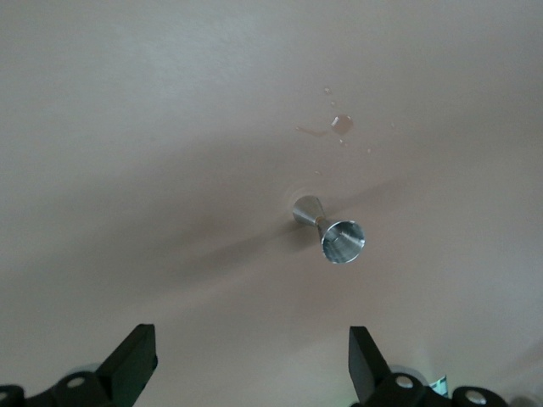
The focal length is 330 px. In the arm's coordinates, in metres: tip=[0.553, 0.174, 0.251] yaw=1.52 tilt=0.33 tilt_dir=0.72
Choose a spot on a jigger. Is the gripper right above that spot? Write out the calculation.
Jigger: pixel (332, 233)
Going straight down, the gripper lands at: (217, 195)
Error right in the picture ≈ 0.116 m
Error up in the picture ≈ -0.030 m
Picture right, in the arm's axes = (cos(yaw), sin(yaw)) = (cos(1.52), sin(1.52)) = (0.051, 0.999)
Picture up, in the arm's axes = (-sin(yaw), cos(yaw)) = (-0.999, 0.051)
Move = error right × picture right + error up × picture up = 0.116 × (0.051, 0.999) + (-0.030) × (-0.999, 0.051) = (0.036, 0.114) m
Goal = tip + move = (0.553, 0.174) + (0.036, 0.114) = (0.589, 0.288) m
Length of the move = √(0.036² + 0.114²) = 0.120 m
Lined up (within 0.02 m)? 0.120 ≥ 0.02, so no
